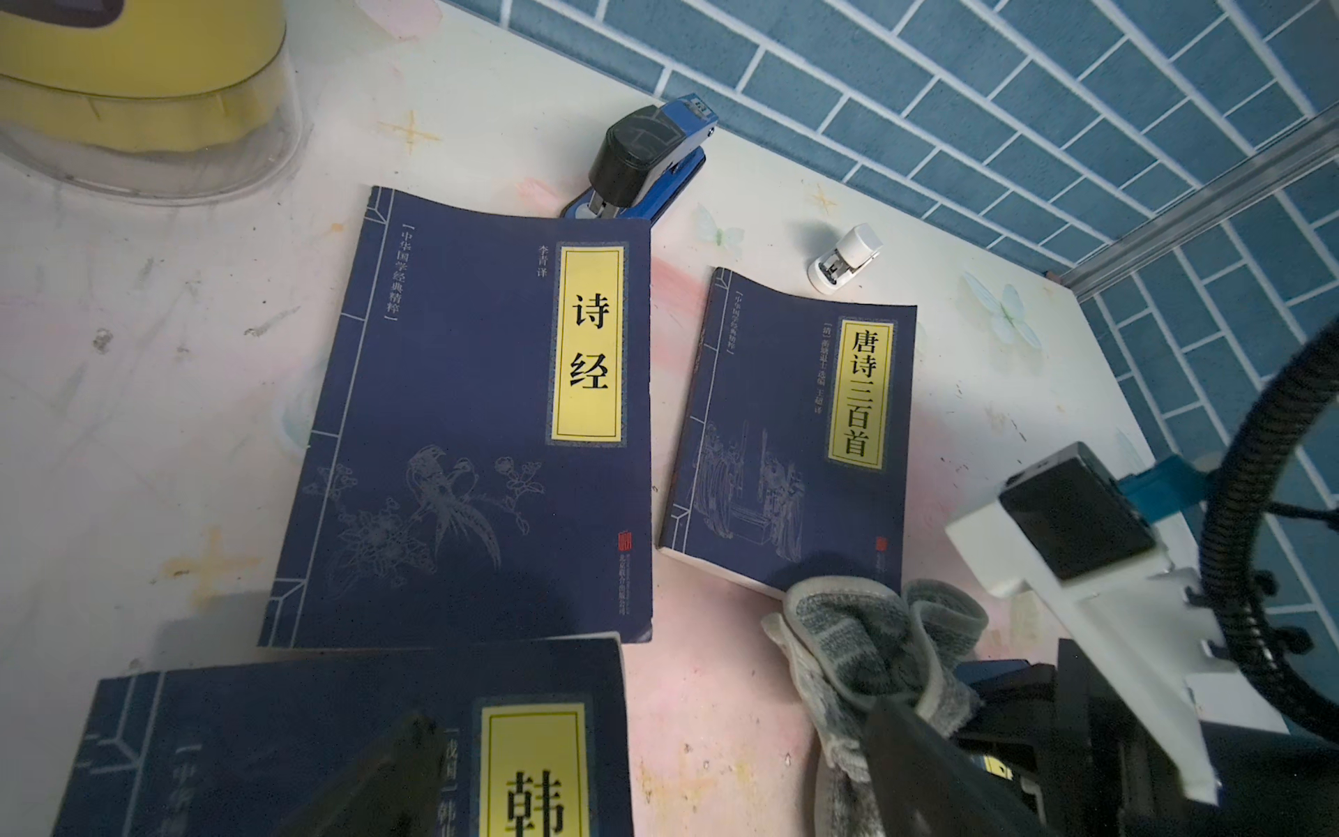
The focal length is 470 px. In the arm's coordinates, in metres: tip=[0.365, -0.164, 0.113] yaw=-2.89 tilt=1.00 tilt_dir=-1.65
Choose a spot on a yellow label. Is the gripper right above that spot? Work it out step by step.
Yellow label: pixel (532, 742)
Going straight down, the gripper lands at: (592, 707)
Error right in the picture ≈ -0.013 m
Error up in the picture ≈ -0.008 m
Picture right, in the arm's axes = (cos(yaw), sin(yaw)) = (cos(-2.89), sin(-2.89)) = (-0.969, -0.249)
Picture up, in the arm's axes = (-sin(yaw), cos(yaw)) = (0.249, -0.969)
Move = error right × picture right + error up × picture up = -0.013 × (-0.969, -0.249) + (-0.008) × (0.249, -0.969) = (0.011, 0.011) m
Target = tip + move = (0.365, -0.164) + (0.011, 0.011) = (0.376, -0.153) m
Distance to move = √(0.011² + 0.011²) = 0.016 m
Lined up (within 0.02 m)? 0.016 < 0.02, so yes
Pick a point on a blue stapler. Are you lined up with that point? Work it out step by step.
Blue stapler: pixel (648, 161)
Going straight down, the gripper lands at: (592, 707)
Error right in the picture ≈ 0.014 m
Error up in the picture ≈ 0.216 m
Picture right, in the arm's axes = (cos(yaw), sin(yaw)) = (cos(-2.89), sin(-2.89)) = (-0.969, -0.249)
Picture up, in the arm's axes = (-sin(yaw), cos(yaw)) = (0.249, -0.969)
Move = error right × picture right + error up × picture up = 0.014 × (-0.969, -0.249) + 0.216 × (0.249, -0.969) = (0.040, -0.213) m
Target = tip + move = (0.365, -0.164) + (0.040, -0.213) = (0.405, -0.377) m
Distance to move = √(0.040² + (-0.213)²) = 0.217 m
Lined up (within 0.02 m)? 0.217 ≥ 0.02, so no
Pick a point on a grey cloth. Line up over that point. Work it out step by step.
Grey cloth: pixel (867, 643)
Going straight down, the gripper lands at: (592, 707)
Error right in the picture ≈ 0.135 m
Error up in the picture ≈ 0.021 m
Picture right, in the arm's axes = (cos(yaw), sin(yaw)) = (cos(-2.89), sin(-2.89)) = (-0.969, -0.249)
Picture up, in the arm's axes = (-sin(yaw), cos(yaw)) = (0.249, -0.969)
Move = error right × picture right + error up × picture up = 0.135 × (-0.969, -0.249) + 0.021 × (0.249, -0.969) = (-0.126, -0.054) m
Target = tip + move = (0.365, -0.164) + (-0.126, -0.054) = (0.239, -0.218) m
Distance to move = √((-0.126)² + (-0.054)²) = 0.137 m
Lined up before moving (within 0.02 m)? 0.137 ≥ 0.02, so no
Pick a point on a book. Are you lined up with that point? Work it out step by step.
Book: pixel (788, 492)
Going straight down, the gripper lands at: (592, 707)
Error right in the picture ≈ 0.124 m
Error up in the picture ≈ 0.093 m
Picture right, in the arm's axes = (cos(yaw), sin(yaw)) = (cos(-2.89), sin(-2.89)) = (-0.969, -0.249)
Picture up, in the arm's axes = (-sin(yaw), cos(yaw)) = (0.249, -0.969)
Move = error right × picture right + error up × picture up = 0.124 × (-0.969, -0.249) + 0.093 × (0.249, -0.969) = (-0.097, -0.121) m
Target = tip + move = (0.365, -0.164) + (-0.097, -0.121) = (0.268, -0.285) m
Distance to move = √((-0.097)² + (-0.121)²) = 0.155 m
Lined up (within 0.02 m)? 0.155 ≥ 0.02, so no
